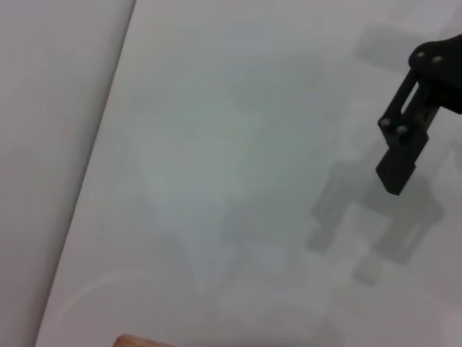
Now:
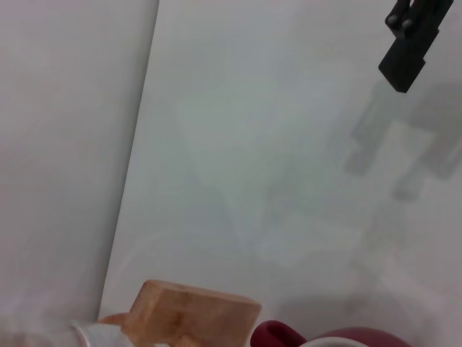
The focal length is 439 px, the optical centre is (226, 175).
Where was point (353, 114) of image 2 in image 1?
[314, 192]
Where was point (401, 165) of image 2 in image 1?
[359, 247]
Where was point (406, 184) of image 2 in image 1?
[363, 266]
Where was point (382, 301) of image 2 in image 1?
out of view
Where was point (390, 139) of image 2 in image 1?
[349, 220]
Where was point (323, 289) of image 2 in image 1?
out of view
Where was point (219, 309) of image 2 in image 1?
out of view
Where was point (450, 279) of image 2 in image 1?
out of view
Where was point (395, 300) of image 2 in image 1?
out of view
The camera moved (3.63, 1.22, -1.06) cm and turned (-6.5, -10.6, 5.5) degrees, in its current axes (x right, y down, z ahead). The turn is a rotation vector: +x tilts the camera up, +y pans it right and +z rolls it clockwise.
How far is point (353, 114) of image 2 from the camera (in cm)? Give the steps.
Match in image 1: (314, 192)
Lens distortion: small
Without the rotation = (314, 192) rotated by (6.5, 10.6, -5.5) degrees = (402, 128)
Parallax in x = 402 - 353 = 49 px
Pixels from centre = 402 - 226 = 176 px
Depth = (focal length * move right - pixels from centre * move ahead) / parallax = (439 * 3.63 - 176 * (-1.06)) / 49 = (1593.57 - (-186.56)) / 49 = 1780.13 / 49 = 36.3 cm
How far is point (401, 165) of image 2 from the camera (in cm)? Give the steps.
Match in image 1: (359, 247)
Lens distortion: small
Without the rotation = (359, 247) rotated by (6.5, 10.6, -5.5) degrees = (456, 182)
Parallax in x = 456 - 401 = 55 px
Pixels from centre = 456 - 226 = 230 px
Depth = (focal length * move right - pixels from centre * move ahead) / parallax = (439 * 3.63 - 230 * (-1.06)) / 55 = (1593.57 - (-243.8)) / 55 = 1837.37 / 55 = 33.4 cm
